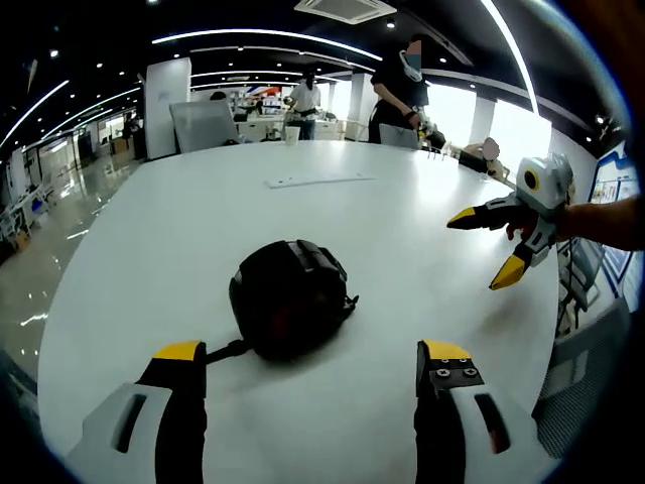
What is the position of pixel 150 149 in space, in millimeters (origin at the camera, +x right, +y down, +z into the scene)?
(-4078, -2317, 3563)

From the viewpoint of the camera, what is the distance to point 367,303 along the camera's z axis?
218mm

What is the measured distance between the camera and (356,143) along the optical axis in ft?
3.740

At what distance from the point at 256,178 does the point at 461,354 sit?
1.697ft

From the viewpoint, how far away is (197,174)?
20.14 inches

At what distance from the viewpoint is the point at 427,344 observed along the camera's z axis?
0.096m

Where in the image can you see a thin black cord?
[223,351]

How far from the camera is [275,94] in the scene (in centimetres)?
503.8

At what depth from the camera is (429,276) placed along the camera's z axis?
258 mm

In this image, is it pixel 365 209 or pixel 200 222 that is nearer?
pixel 200 222

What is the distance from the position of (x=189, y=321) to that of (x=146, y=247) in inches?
6.93

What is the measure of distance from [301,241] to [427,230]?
1.001 ft

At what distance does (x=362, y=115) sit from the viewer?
5387mm

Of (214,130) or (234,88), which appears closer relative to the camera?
(214,130)

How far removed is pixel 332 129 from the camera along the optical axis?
344.5cm

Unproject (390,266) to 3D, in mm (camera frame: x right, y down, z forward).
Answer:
(95, 29, 269)

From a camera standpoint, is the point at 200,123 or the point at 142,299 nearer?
the point at 142,299

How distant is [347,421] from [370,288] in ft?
0.487
